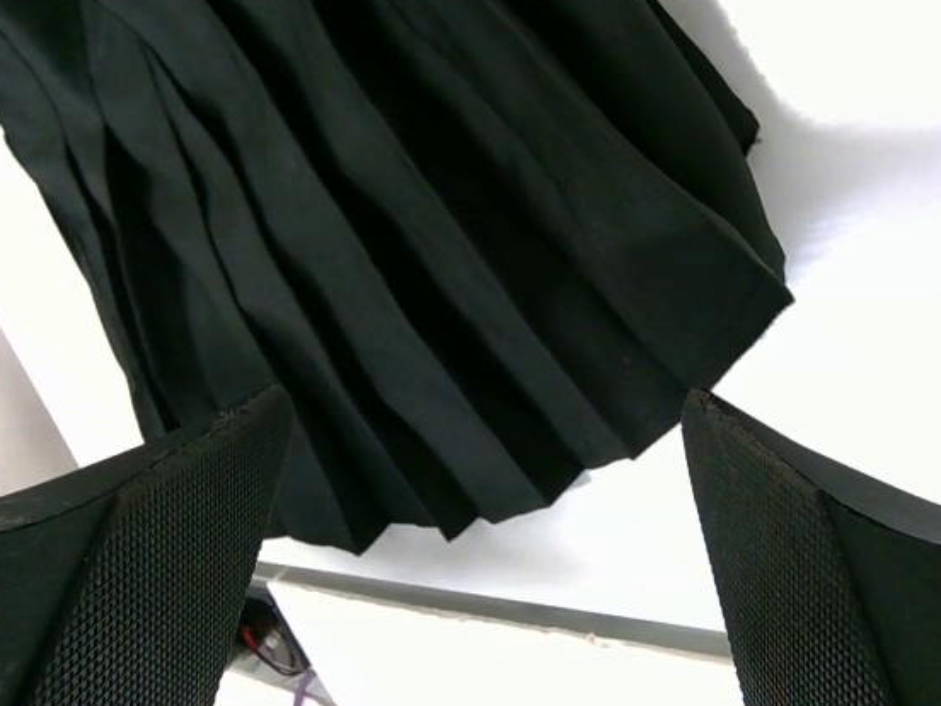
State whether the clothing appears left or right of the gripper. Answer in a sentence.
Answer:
Aligning the TCP with the clothing requires a shift to the left.
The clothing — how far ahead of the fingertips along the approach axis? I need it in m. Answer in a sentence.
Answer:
Along the gripper's pointing direction, the clothing lies ahead of the fingertips by 0.110 m.
